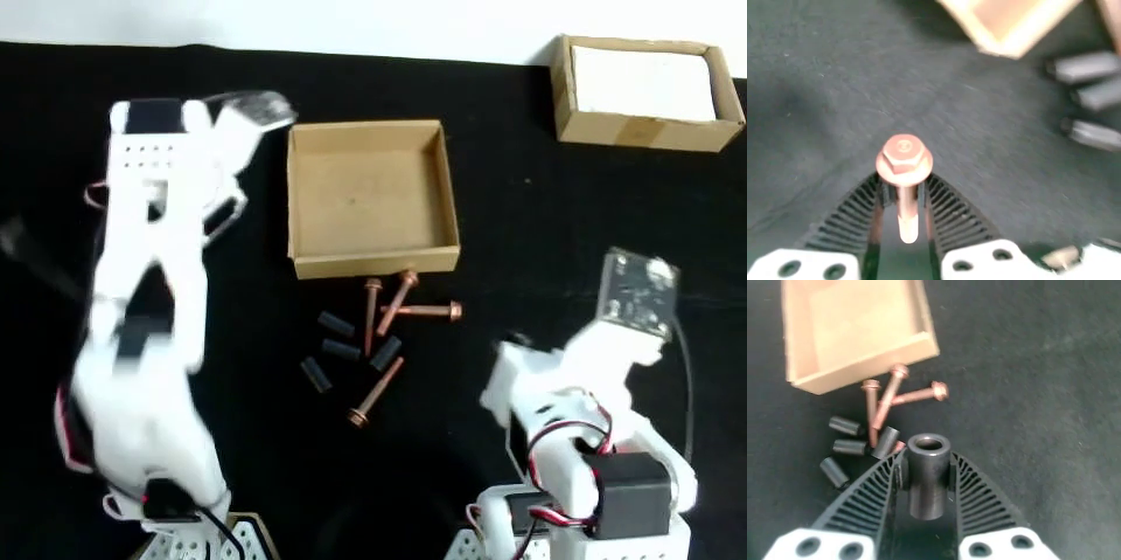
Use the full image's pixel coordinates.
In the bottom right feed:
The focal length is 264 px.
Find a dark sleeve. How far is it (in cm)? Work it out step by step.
Position in the image: (928, 478)
Edges: (928, 433), (928, 519)
Apparent size = 519 - 433 = 86 px
Real size: about 4.4 cm
Distance from the camera = focal length * real size / apparent size = 264 * 4.4 / 86 = 13.5 cm
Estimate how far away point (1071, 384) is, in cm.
25.6
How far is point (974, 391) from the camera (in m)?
0.280
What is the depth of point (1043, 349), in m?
0.270
